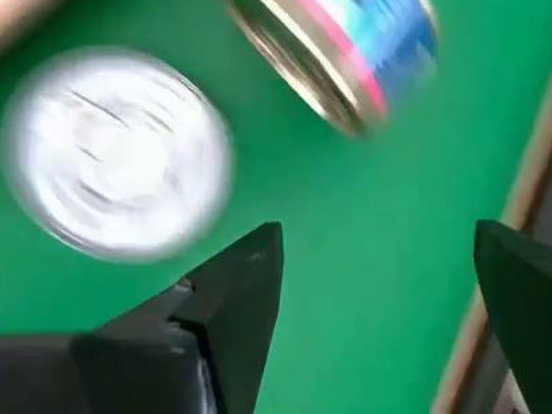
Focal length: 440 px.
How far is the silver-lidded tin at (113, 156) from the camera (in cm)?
18.5
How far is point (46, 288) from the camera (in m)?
0.22
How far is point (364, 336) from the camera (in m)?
0.24
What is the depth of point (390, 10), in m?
0.14
